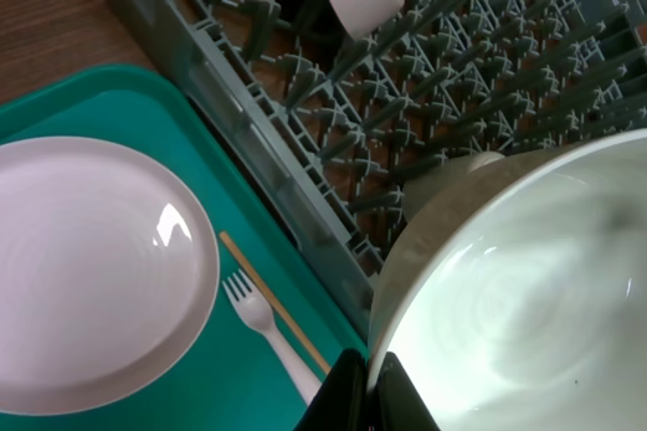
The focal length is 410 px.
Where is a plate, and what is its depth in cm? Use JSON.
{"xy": [96, 250], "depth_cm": 29.2}
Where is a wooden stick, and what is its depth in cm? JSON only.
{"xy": [225, 237], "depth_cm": 33.0}
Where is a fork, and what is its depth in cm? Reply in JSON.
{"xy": [252, 308], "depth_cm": 33.4}
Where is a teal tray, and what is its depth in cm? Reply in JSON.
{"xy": [222, 401], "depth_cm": 32.5}
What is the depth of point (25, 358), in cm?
26.9
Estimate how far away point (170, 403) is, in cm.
31.0
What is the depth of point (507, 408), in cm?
13.8
